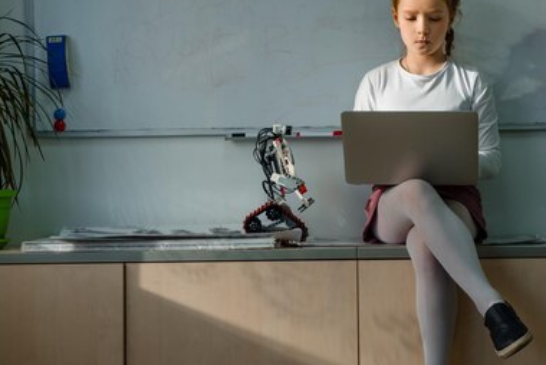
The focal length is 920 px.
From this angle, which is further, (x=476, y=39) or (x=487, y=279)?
(x=476, y=39)

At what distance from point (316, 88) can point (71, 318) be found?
3.17 feet

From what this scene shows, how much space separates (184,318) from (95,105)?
782 millimetres

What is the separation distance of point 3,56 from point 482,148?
1.43 meters

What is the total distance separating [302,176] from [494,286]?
709 millimetres

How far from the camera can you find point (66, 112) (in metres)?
2.79

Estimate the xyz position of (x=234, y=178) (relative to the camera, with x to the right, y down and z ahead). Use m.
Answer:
(-0.11, -0.01, 2.77)

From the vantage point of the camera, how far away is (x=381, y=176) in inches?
89.1

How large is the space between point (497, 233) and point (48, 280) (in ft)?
4.20

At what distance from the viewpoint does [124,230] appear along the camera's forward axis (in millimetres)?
2491

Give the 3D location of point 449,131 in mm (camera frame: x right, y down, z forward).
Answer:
(415, -120, 2155)

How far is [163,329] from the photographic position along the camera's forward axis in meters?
2.36

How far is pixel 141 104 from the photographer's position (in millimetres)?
2780

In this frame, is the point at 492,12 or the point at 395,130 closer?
the point at 395,130

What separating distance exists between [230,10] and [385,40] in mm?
471

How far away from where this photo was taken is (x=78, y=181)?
2807mm

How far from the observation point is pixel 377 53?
2728 mm

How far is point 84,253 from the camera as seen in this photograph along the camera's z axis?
2375 millimetres

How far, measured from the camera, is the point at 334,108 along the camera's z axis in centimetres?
273

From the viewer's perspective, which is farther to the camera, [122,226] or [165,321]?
[122,226]

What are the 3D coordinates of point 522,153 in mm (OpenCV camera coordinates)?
(741, -88, 2703)
